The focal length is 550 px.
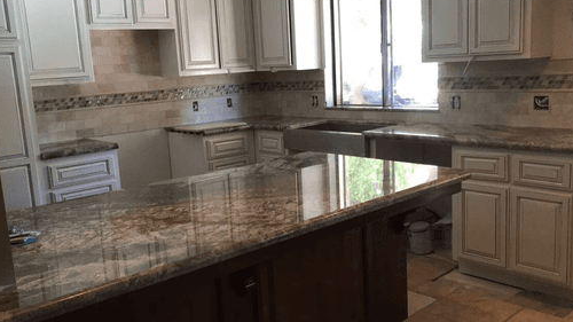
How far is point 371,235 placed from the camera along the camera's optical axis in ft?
8.11

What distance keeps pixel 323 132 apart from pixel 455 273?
151 cm

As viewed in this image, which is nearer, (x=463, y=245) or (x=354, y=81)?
(x=463, y=245)

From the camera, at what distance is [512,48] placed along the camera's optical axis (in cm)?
346

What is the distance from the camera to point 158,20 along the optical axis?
4621mm

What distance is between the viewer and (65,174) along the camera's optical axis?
3978mm

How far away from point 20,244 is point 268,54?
12.3 feet

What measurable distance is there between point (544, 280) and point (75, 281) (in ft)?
9.28

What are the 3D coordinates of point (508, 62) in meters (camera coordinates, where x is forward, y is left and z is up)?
(3.88, -1.55, 0.69)

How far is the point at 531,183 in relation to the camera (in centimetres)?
323

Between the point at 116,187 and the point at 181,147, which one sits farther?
the point at 181,147

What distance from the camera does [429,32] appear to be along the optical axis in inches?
153

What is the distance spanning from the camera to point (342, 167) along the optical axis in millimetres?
2664

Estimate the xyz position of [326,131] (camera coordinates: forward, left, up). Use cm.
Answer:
(463, -33, 25)

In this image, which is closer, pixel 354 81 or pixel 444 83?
pixel 444 83

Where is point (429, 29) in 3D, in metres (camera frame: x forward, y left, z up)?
(3.89, -1.00, 0.93)

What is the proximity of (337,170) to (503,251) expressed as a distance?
147 cm

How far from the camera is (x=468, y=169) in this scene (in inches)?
138

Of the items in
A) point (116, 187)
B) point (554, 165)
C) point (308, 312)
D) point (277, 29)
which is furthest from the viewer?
point (277, 29)

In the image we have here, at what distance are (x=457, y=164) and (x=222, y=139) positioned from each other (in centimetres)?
218

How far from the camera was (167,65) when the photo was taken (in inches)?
197

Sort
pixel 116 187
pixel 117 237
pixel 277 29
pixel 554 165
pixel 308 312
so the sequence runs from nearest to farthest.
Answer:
pixel 117 237 → pixel 308 312 → pixel 554 165 → pixel 116 187 → pixel 277 29

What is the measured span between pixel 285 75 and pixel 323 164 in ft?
9.87
